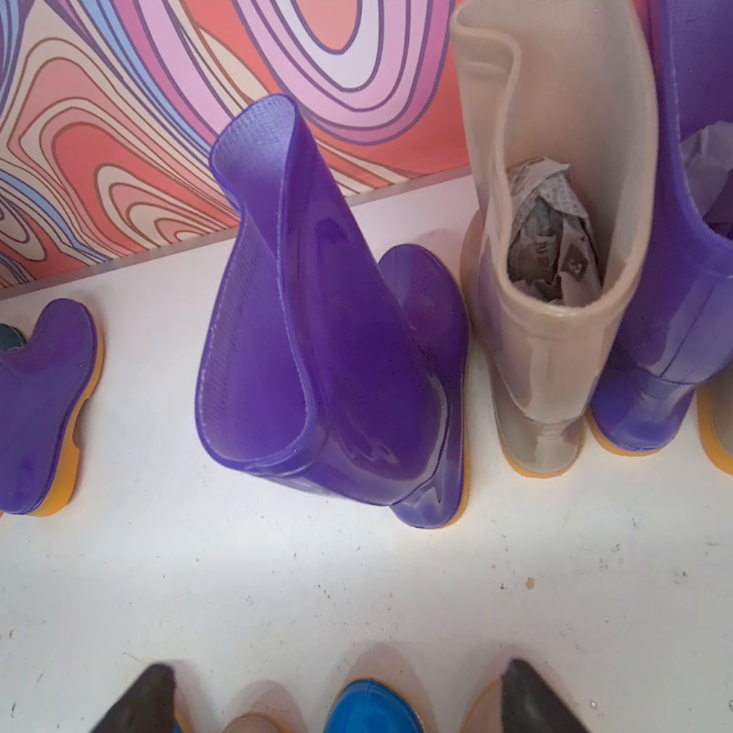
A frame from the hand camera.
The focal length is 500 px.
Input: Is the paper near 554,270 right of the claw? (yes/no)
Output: Yes.
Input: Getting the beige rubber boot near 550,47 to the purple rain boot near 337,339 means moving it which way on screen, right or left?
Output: Left.
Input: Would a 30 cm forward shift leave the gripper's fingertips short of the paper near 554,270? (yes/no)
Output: No.
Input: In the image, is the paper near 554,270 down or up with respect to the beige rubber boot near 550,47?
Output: Down.
